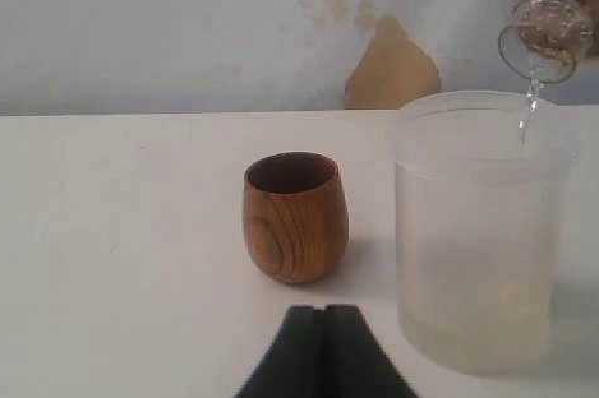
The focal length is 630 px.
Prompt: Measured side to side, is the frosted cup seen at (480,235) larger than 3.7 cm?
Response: Yes.

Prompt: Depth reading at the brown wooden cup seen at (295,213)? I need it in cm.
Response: 40.2 cm.

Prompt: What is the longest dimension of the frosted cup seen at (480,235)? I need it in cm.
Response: 16.4 cm.

